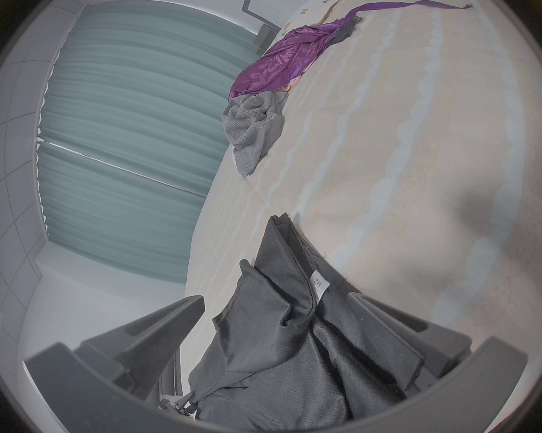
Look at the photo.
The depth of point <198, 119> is 122.4 centimetres.
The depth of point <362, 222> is 10.6 centimetres.
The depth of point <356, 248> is 10.4 centimetres.
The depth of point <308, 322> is 10.0 centimetres.
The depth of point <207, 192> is 163.0 centimetres.
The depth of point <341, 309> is 9.4 centimetres.
